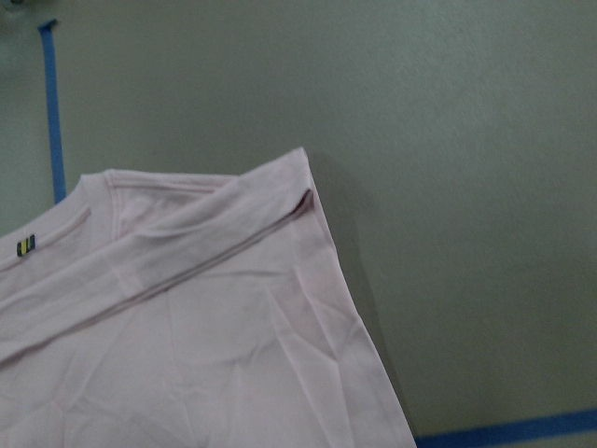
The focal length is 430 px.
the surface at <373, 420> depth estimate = 21.9 cm.
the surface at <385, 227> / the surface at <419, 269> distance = 2.9 cm.
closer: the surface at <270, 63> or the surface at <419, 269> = The surface at <419, 269>.
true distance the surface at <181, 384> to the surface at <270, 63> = 20.7 cm.
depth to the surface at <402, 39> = 25.9 cm.
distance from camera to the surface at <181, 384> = 25.5 cm.
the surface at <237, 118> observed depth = 27.9 cm.
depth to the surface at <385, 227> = 24.1 cm.
